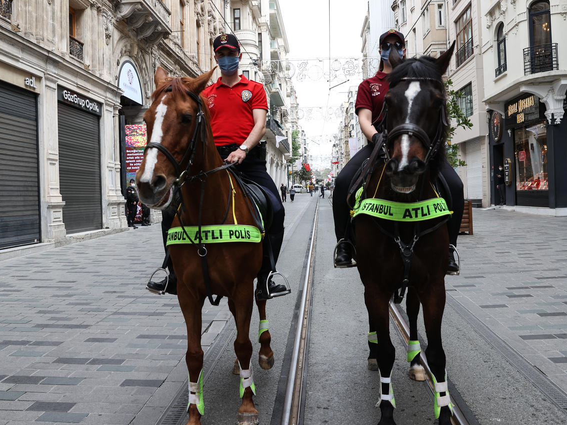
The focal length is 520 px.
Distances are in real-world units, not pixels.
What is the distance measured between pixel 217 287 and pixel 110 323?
130 inches

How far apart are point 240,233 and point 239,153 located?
0.59 metres

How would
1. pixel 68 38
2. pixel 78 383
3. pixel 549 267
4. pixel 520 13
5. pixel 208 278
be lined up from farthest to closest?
pixel 520 13, pixel 68 38, pixel 549 267, pixel 78 383, pixel 208 278

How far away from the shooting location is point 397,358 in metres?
4.76

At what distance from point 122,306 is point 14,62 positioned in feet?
29.3

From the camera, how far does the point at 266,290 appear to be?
4.12 meters

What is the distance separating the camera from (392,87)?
306cm

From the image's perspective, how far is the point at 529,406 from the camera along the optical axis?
3676 millimetres

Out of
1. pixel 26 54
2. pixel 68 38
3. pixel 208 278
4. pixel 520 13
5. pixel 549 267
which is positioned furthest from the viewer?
pixel 520 13

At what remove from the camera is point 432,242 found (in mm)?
3280

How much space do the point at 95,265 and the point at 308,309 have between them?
6.10 m

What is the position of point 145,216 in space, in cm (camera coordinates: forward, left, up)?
(2192, 583, -16)

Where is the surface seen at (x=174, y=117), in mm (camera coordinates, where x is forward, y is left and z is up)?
(2927, 616, 537)

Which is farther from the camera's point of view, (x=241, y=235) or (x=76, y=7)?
(x=76, y=7)

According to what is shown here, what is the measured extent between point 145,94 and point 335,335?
2012cm

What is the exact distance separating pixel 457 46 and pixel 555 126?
1310cm

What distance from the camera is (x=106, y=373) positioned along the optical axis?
4.46 m

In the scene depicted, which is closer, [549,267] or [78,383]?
[78,383]

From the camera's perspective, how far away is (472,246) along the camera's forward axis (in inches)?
497

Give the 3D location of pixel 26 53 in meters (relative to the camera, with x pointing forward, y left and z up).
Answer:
(13.40, 6.72, 4.15)

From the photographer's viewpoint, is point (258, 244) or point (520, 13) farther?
point (520, 13)

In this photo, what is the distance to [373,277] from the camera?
341cm

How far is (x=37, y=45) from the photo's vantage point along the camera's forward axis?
13.7m
